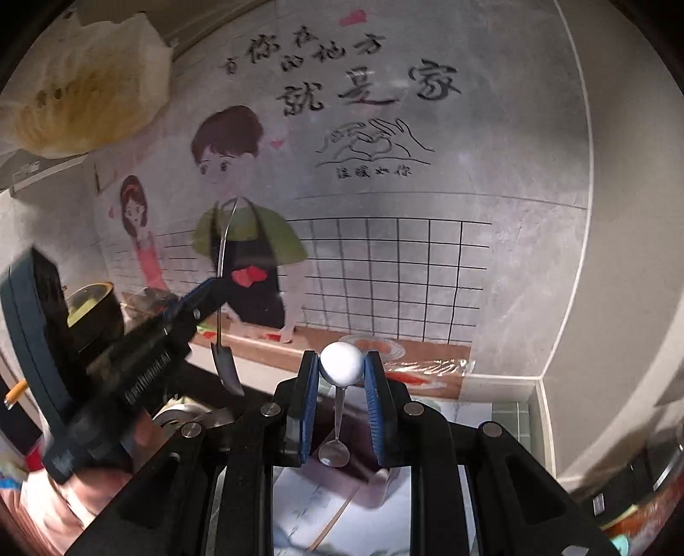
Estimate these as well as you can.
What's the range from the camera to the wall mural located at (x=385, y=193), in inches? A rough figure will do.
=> I'd say 12in.
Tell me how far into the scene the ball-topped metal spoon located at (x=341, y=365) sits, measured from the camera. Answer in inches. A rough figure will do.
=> The depth is 4in.
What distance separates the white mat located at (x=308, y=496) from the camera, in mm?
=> 290mm, roughly.
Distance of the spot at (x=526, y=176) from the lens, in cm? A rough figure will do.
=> Somewhere near 23cm.
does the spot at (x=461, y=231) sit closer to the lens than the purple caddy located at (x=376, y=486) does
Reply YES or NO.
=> NO
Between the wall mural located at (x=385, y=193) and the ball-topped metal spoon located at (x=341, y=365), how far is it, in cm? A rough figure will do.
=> My estimate is 26cm.
